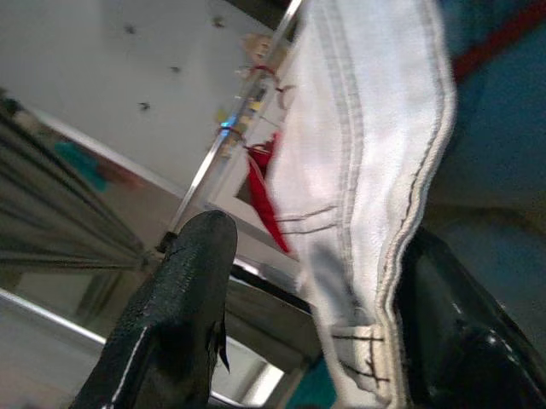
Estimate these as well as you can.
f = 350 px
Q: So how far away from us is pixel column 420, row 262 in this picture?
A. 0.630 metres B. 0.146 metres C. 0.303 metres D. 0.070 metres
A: D. 0.070 metres
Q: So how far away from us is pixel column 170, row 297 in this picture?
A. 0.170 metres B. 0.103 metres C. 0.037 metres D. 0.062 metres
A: D. 0.062 metres
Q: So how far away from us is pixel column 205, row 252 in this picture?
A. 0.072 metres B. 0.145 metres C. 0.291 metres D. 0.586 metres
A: A. 0.072 metres
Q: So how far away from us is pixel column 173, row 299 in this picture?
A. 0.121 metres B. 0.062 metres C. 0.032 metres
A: B. 0.062 metres
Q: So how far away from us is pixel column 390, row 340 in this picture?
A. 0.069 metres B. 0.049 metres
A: A. 0.069 metres
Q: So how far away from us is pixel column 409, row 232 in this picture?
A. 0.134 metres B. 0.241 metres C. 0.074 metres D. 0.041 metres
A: C. 0.074 metres
